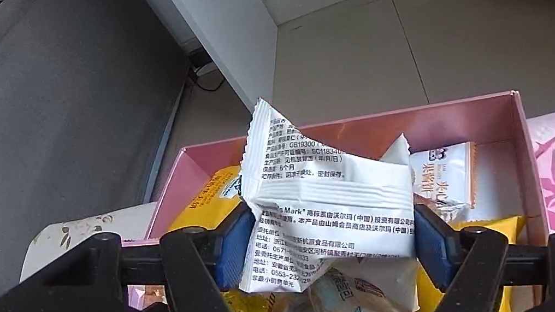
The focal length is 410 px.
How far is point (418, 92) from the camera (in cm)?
76.3
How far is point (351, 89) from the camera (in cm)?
83.7
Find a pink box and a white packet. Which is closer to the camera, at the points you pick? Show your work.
Pink box: pixel (484, 119), depth ≈ 23.7 cm
White packet: pixel (320, 202), depth ≈ 12.3 cm
Depths: 12.3 < 23.7
Answer: white packet
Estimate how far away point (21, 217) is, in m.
0.449
